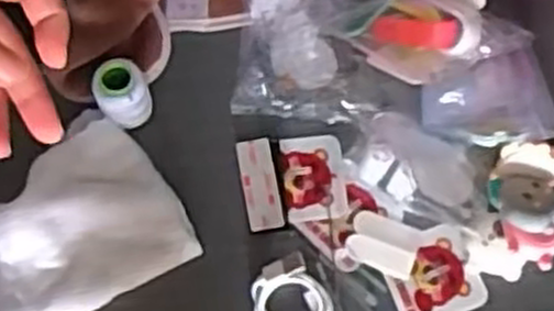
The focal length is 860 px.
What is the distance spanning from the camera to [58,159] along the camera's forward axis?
20.31 inches

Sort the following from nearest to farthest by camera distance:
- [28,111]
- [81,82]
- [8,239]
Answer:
[28,111], [8,239], [81,82]

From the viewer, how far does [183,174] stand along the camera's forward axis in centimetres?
53.9

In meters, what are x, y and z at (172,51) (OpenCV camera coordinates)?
(-0.069, -0.068, 0.564)

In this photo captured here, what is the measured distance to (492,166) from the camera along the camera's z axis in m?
0.522

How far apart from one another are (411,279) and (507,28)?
16.8cm

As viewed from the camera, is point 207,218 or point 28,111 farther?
point 207,218

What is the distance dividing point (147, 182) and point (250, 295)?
0.091m

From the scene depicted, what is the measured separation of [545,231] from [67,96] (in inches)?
11.88

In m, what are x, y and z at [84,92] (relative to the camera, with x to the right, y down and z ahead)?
(-0.121, -0.039, 0.545)

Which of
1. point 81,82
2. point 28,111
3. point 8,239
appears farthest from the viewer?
point 81,82

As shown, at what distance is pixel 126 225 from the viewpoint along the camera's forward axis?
0.514m

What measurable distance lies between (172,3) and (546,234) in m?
0.280

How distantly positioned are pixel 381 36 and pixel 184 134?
13.8 cm

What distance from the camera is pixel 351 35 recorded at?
0.526 metres

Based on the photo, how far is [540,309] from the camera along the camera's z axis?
517mm

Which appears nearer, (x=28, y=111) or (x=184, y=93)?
(x=28, y=111)

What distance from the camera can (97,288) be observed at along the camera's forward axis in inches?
19.77

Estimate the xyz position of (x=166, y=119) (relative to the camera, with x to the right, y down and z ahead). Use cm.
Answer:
(-7.0, -2.3, 54.8)

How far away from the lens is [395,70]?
54.2 centimetres

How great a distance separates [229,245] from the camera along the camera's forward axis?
52.4cm

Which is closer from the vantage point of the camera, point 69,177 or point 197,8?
point 69,177

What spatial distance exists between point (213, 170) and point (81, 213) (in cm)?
8.5
